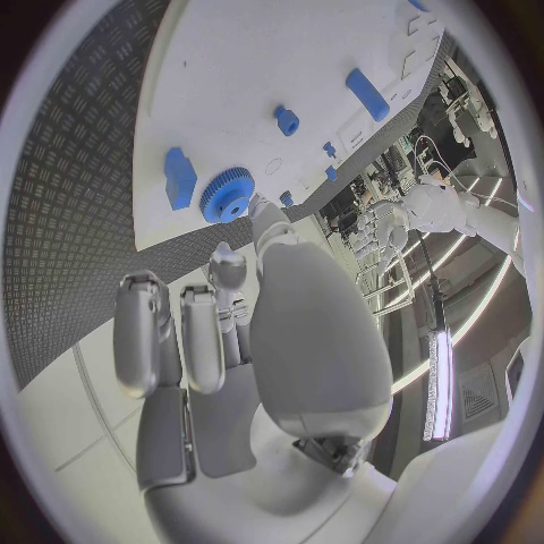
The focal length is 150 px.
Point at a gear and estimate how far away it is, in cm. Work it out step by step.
Position in the image: (227, 196)
Edges: (201, 214), (252, 178)
Apparent span = sqrt((252 - 201)^2 + (214 - 178)^2) = 62 px
Real span ≈ 5.7 cm
Depth = focal length * real span / apparent span = 150 * 5.7 / 62 = 13.8 cm
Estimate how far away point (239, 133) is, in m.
0.096
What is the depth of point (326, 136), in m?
0.171
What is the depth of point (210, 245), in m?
0.244
